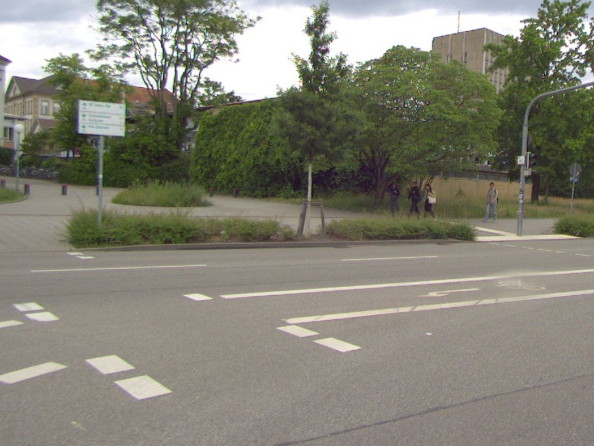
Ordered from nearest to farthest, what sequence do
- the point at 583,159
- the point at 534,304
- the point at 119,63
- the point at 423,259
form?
the point at 534,304
the point at 423,259
the point at 583,159
the point at 119,63

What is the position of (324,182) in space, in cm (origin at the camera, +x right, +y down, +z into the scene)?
(189, -255, 3684)

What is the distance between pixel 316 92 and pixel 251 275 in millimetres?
7902

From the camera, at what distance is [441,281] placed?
9804mm

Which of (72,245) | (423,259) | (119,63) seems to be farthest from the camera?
(119,63)

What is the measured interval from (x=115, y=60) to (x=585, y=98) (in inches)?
1410

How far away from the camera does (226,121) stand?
3821 centimetres

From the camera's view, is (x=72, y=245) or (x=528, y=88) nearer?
(x=72, y=245)

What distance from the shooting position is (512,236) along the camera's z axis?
20.1 metres

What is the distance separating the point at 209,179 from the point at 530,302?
107ft

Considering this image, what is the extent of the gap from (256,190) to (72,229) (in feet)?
67.4

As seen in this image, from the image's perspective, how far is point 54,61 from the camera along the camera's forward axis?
163ft

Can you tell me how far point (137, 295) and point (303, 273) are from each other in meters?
3.23

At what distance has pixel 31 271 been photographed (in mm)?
10396

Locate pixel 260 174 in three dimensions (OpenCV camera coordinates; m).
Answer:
(-2.13, -2.84, 34.44)

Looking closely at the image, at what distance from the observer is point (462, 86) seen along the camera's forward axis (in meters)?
23.9

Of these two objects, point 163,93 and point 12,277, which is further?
point 163,93

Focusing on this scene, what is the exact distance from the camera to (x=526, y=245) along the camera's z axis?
55.8 feet

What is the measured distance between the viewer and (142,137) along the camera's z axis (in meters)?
45.5

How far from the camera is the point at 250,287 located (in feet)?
29.8

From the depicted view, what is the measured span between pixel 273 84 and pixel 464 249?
7196 millimetres

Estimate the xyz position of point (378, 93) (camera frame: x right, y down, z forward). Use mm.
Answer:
(3789, -5771, 25459)

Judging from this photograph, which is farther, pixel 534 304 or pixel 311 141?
pixel 311 141
